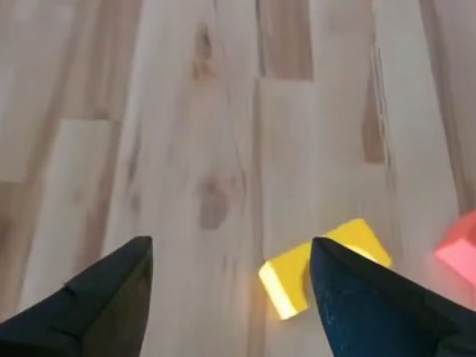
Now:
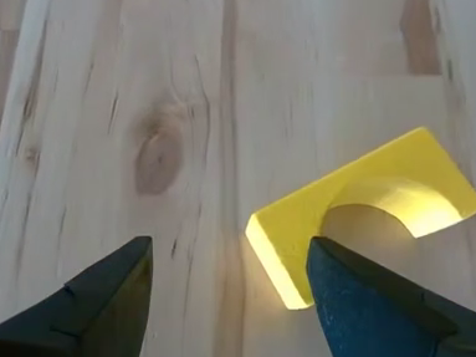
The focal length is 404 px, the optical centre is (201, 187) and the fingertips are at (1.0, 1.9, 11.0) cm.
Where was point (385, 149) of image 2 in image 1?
[343, 228]
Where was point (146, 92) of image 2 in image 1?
[205, 165]
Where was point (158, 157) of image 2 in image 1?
[214, 206]
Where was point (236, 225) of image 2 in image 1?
[261, 254]
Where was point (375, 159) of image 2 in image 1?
[338, 234]
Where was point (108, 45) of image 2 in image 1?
[181, 134]
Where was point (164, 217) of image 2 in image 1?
[218, 244]
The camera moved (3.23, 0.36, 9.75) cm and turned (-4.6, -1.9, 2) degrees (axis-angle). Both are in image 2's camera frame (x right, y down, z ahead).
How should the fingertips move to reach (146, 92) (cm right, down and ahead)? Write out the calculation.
In image 1: (205, 165)
Lens distortion: small
Corrected for the turn = (205, 165) rotated by (4.6, 1.9, -2) degrees = (217, 132)
Shift in x = 217 − 146 = 71 px
Pixels from centre = 217 − 201 = 16 px
Depth = (focal length × move right − pixels from centre × move ahead) ÷ shift = (404 × 3.23 − 16 × 9.75) ÷ 71 = (1304.92 − 156) ÷ 71 = 1148.92 ÷ 71 = 16.2 cm
Right of the camera = (x − centre x) × depth ÷ focal length = (146 − 201) × 16.2 ÷ 404 = -2.2 cm
Down from the camera = (y − centre y) × depth ÷ focal length = (92 − 187) × 16.2 ÷ 404 = -3.8 cm
Offset = (right, down, depth) − fingertips = (-2.2, -3.8, 16.2) − (1.0, 1.9, 11.0) = (-3.2, -5.7, 5.2) cm
Is that point where the fingertips would close? no
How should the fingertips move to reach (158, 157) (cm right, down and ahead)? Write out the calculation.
In image 1: (214, 206)
Lens distortion: small
Corrected for the turn = (214, 206) rotated by (4.6, 1.9, -2) degrees = (228, 173)
Shift in x = 228 − 158 = 70 px
Pixels from centre = 228 − 201 = 27 px
Depth = (focal length × move right − pixels from centre × move ahead) ÷ shift = (404 × 3.23 − 27 × 9.75) ÷ 70 = (1304.92 − 263.25) ÷ 70 = 1041.67 ÷ 70 = 14.9 cm
Right of the camera = (x − centre x) × depth ÷ focal length = (158 − 201) × 14.9 ÷ 404 = -1.6 cm
Down from the camera = (y − centre y) × depth ÷ focal length = (157 − 187) × 14.9 ÷ 404 = -1.1 cm
Offset = (right, down, depth) − fingertips = (-1.6, -1.1, 14.9) − (1.0, 1.9, 11.0) = (-2.6, -3.0, 3.9) cm
Is that point where the fingertips would close? no
